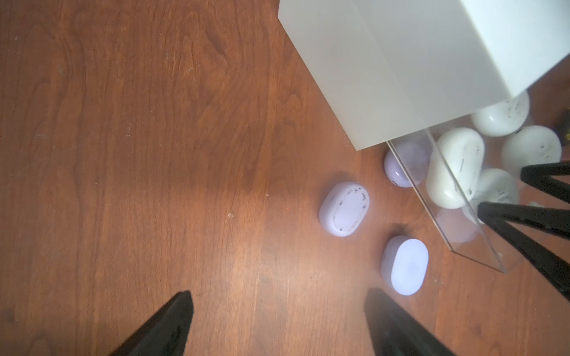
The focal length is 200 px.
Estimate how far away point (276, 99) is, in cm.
22.3
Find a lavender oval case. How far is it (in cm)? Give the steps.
Location: (343, 211)
Endpoints: (330, 233), (358, 184)
Size in the image = sqrt((358 - 330)**2 + (233 - 184)**2) = 56 px
True size ~ 5.6 cm
Distance from the camera = focal length * true size / size in the image = 200 * 5.6 / 56 = 20.0 cm
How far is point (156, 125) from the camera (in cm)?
20.7
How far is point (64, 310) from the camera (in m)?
0.199
